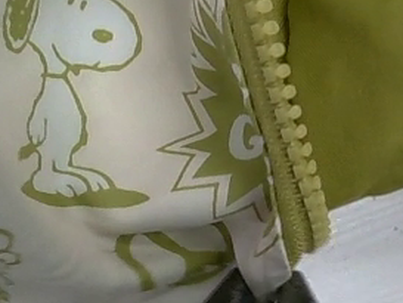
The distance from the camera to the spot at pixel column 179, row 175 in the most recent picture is 131 mm.
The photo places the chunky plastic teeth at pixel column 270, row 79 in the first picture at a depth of 116 mm.
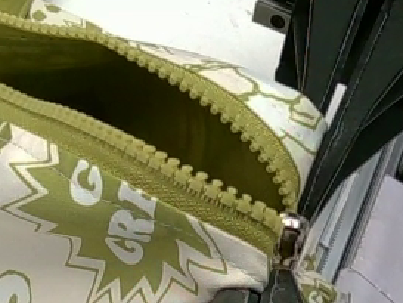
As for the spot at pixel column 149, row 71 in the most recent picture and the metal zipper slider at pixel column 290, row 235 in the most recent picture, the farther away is the spot at pixel column 149, row 71 in the most recent picture.
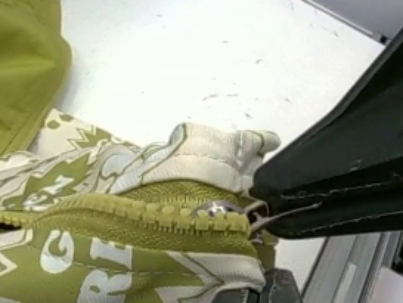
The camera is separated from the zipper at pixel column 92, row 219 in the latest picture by 134 mm.
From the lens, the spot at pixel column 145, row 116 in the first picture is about 134 mm away.
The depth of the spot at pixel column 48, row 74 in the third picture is 437 mm.
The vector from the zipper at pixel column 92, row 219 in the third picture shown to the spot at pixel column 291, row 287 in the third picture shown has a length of 47 mm.
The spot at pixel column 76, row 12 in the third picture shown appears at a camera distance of 549 mm.
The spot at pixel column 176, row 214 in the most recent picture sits 127 mm from the camera.
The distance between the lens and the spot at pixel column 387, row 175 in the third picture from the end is 139 mm.
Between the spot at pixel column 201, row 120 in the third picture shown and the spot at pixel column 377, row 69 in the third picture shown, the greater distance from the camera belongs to the spot at pixel column 201, row 120 in the third picture shown.
